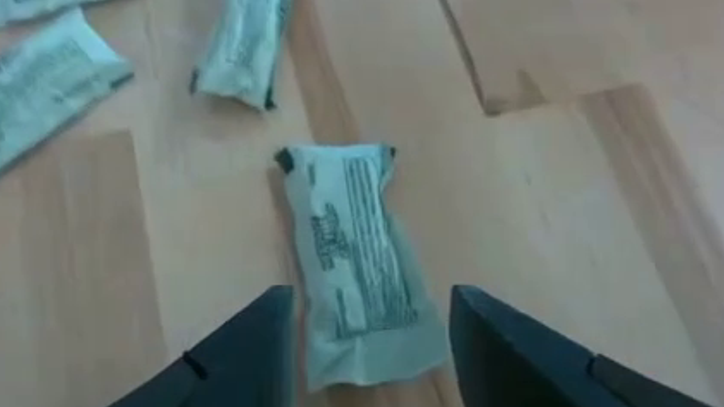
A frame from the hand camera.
- Please tell me whether the surface at (x=110, y=26) or the surface at (x=379, y=182) is farther from the camera.
- the surface at (x=110, y=26)
- Depth of the surface at (x=85, y=174) from the viewer?
- 133 mm
- Depth of the surface at (x=181, y=330) from the viewer?
- 120 mm
- What's the distance from my viewpoint to the surface at (x=628, y=48)?
- 154 mm
- If I'm looking through this camera, how far away is the surface at (x=351, y=64)?
- 148 mm
- Taking 60 mm as the threshold, is the surface at (x=86, y=72) beyond it from the camera? Answer yes or no.
- yes
- What's the length of the vector from the surface at (x=181, y=330) to the surface at (x=379, y=182)?
- 55 mm
